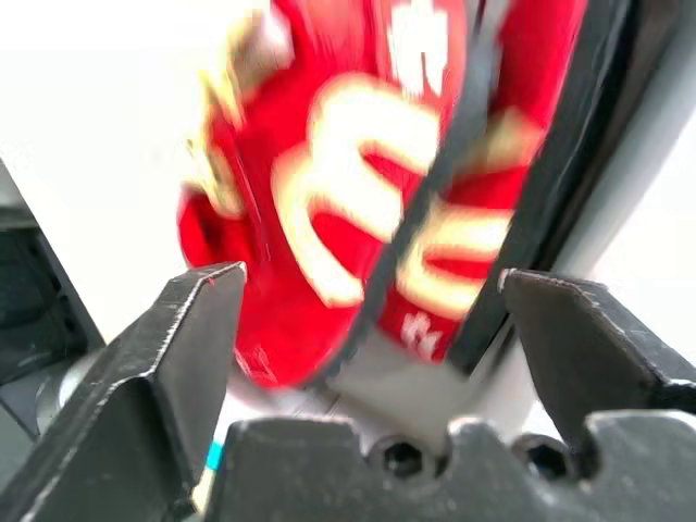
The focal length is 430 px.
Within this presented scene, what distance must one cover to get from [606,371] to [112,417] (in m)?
0.073

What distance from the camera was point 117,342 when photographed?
0.211 feet

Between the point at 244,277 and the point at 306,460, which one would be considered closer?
the point at 306,460

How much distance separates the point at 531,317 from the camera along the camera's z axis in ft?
0.309

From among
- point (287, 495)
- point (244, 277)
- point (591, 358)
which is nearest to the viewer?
point (287, 495)

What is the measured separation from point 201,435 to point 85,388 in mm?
22

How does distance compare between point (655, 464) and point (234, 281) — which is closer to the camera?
point (655, 464)

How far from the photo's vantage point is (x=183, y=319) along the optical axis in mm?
68

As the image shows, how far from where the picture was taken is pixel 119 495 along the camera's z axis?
2.21 inches

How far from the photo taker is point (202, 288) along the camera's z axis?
3.01 inches

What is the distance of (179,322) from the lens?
0.067m

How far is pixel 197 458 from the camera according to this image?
0.230 ft

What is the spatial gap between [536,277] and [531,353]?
0.67 inches

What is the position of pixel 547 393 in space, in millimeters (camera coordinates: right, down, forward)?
(42, 27, 87)

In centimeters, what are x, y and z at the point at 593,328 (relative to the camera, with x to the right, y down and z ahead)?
(4.2, 1.1, 7.1)

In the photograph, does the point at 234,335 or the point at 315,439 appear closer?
the point at 315,439

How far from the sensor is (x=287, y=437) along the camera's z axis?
0.054 m

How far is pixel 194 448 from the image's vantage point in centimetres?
6.9

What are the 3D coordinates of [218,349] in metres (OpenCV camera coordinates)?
(-0.024, 0.017, 0.081)

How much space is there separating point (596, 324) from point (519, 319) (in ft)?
0.099

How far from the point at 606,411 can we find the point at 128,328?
0.253ft

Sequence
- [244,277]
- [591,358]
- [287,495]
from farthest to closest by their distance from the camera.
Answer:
[244,277] → [591,358] → [287,495]

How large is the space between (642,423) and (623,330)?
18mm
